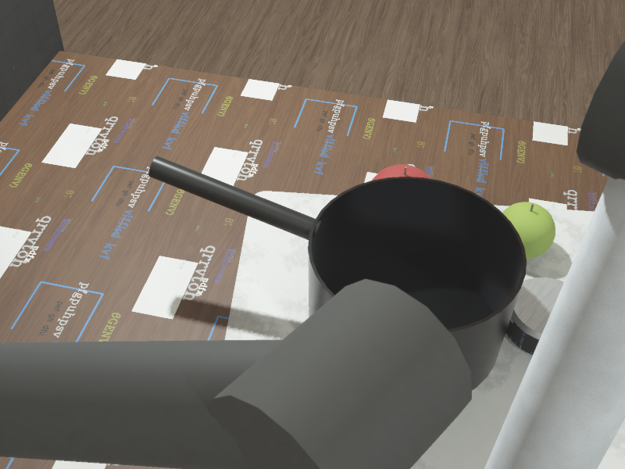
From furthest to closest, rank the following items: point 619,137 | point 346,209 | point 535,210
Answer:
point 535,210 → point 346,209 → point 619,137

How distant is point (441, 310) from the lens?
0.843 meters

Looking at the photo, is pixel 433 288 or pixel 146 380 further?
pixel 433 288

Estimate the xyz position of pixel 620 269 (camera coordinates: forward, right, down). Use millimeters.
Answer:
(336, 127, 14)

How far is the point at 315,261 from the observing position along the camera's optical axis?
801mm

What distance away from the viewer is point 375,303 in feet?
0.891

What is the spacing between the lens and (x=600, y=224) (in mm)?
341

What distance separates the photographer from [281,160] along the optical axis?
3.336ft

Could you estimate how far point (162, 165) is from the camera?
0.785m

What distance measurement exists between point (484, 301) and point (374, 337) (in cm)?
61.4

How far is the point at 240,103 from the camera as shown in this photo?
110.0 cm

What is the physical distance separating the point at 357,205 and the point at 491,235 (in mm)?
137

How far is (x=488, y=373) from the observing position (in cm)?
78.7

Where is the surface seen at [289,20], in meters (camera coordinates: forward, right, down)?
(2.821, -0.080, -0.737)

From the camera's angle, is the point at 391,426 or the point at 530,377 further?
the point at 530,377

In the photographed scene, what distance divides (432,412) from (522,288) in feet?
1.938

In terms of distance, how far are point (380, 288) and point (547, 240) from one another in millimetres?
633
